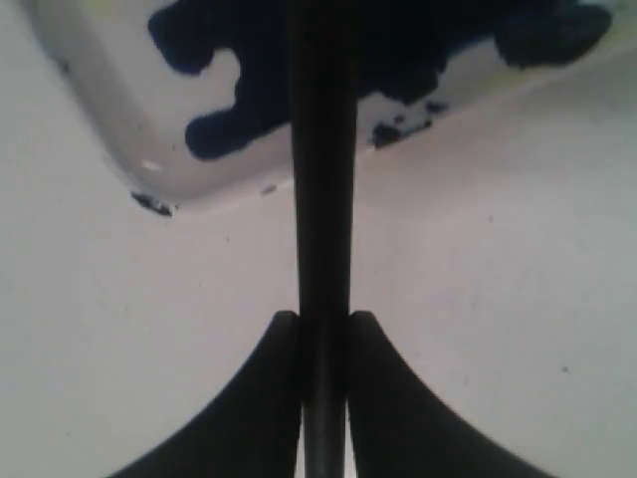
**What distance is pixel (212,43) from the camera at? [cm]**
15.4

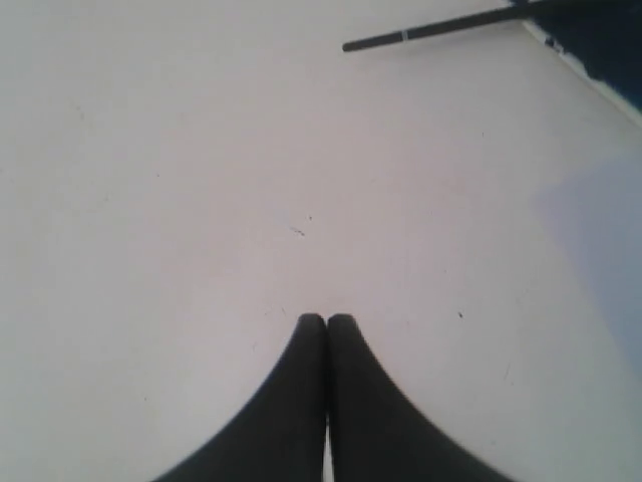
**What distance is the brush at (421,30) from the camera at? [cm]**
44.5

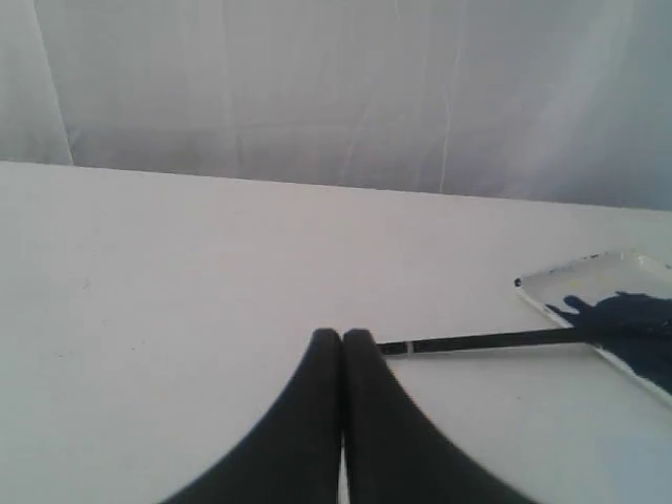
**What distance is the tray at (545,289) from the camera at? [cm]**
52.3

